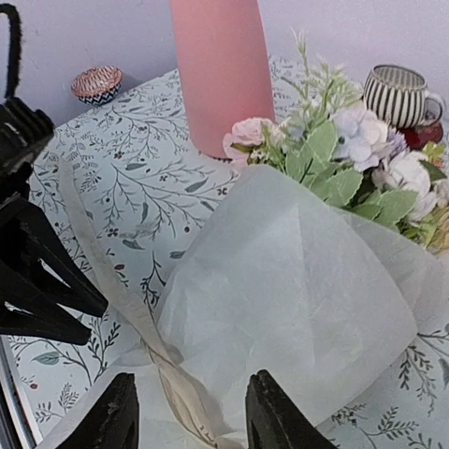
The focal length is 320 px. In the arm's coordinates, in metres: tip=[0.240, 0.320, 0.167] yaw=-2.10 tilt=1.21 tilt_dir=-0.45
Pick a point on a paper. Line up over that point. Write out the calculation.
Paper: at (291, 287)
Going straight down, the gripper lands at: (227, 424)
Error right in the picture: about 0.049 m
Error up in the picture: about 0.076 m
Picture right, in the arm's axes = (cos(yaw), sin(yaw)) = (cos(-2.10), sin(-2.10)) = (-0.505, -0.863)
Picture up, in the arm's axes = (-sin(yaw), cos(yaw)) = (0.863, -0.505)
Move = error right * picture right + error up * picture up = 0.049 * (-0.505, -0.863) + 0.076 * (0.863, -0.505) = (0.041, -0.081) m
Goal = tip + move = (0.240, 0.320) + (0.041, -0.081) = (0.281, 0.239) m
Length of the move = sqrt(0.041^2 + (-0.081)^2) = 0.091 m
Lined up before the move (within 0.02 m)? 0.091 >= 0.02, so no
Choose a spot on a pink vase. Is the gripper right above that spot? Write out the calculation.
Pink vase: at (218, 33)
Going straight down, the gripper lands at: (227, 424)
Error right in the picture: about 0.038 m, ignoring height (the point only appears left of the landing spot because of the viewpoint)
Error up in the picture: about 0.319 m
Picture right, in the arm's axes = (cos(yaw), sin(yaw)) = (cos(-2.10), sin(-2.10)) = (-0.505, -0.863)
Picture up, in the arm's axes = (-sin(yaw), cos(yaw)) = (0.863, -0.505)
Move = error right * picture right + error up * picture up = 0.038 * (-0.505, -0.863) + 0.319 * (0.863, -0.505) = (0.256, -0.194) m
Goal = tip + move = (0.240, 0.320) + (0.256, -0.194) = (0.496, 0.126) m
Length of the move = sqrt(0.256^2 + (-0.194)^2) = 0.321 m
Lined up (within 0.02 m)? 0.321 >= 0.02, so no
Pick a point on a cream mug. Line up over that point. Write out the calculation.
Cream mug: at (397, 94)
Going straight down, the gripper lands at: (227, 424)
Error right in the picture: about 0.272 m
Error up in the picture: about 0.333 m
Picture right, in the arm's axes = (cos(yaw), sin(yaw)) = (cos(-2.10), sin(-2.10)) = (-0.505, -0.863)
Picture up, in the arm's axes = (-sin(yaw), cos(yaw)) = (0.863, -0.505)
Move = error right * picture right + error up * picture up = 0.272 * (-0.505, -0.863) + 0.333 * (0.863, -0.505) = (0.150, -0.403) m
Goal = tip + move = (0.240, 0.320) + (0.150, -0.403) = (0.390, -0.083) m
Length of the move = sqrt(0.150^2 + (-0.403)^2) = 0.430 m
Lined up before the move (within 0.02 m)? 0.430 >= 0.02, so no
